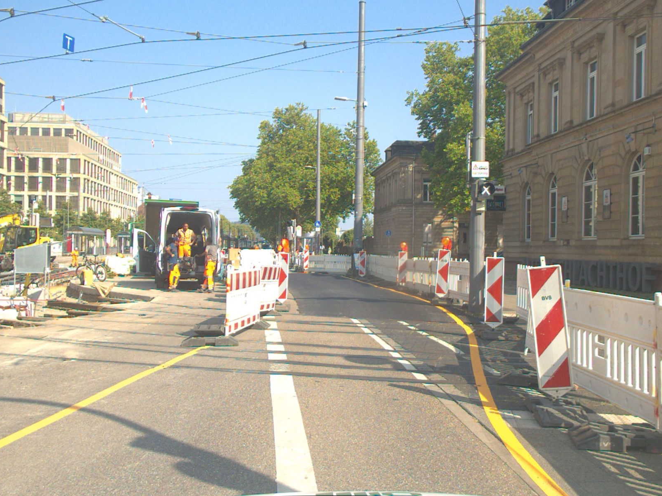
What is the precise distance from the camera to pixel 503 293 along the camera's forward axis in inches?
435

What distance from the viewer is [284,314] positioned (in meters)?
14.1

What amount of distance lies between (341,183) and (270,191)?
29.1ft

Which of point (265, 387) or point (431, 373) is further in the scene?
point (431, 373)

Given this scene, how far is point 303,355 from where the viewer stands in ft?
28.9

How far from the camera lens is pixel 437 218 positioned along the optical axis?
207 ft

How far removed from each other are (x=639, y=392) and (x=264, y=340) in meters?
5.86

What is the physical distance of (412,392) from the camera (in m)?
6.71

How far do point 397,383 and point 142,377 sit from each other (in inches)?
109

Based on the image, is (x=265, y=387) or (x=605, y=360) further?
(x=265, y=387)

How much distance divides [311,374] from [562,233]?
2234cm

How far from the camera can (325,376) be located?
7.41m

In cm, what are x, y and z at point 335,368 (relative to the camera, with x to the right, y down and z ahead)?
(6, 137, 797)

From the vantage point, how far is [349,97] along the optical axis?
34.5 metres

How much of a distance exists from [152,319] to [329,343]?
4594mm

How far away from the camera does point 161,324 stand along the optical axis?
1208cm

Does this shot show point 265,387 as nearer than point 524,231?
Yes

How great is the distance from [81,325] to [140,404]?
20.6 feet

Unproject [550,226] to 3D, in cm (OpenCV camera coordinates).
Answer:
(969, -91, 2941)

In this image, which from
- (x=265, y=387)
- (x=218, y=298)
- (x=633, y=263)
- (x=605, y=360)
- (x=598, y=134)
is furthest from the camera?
(x=598, y=134)

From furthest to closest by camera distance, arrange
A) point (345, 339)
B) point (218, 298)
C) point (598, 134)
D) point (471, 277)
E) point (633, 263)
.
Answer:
1. point (598, 134)
2. point (633, 263)
3. point (218, 298)
4. point (471, 277)
5. point (345, 339)

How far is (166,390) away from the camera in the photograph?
667 centimetres

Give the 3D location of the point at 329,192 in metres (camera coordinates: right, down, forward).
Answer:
(-0.19, -6.37, 79.93)
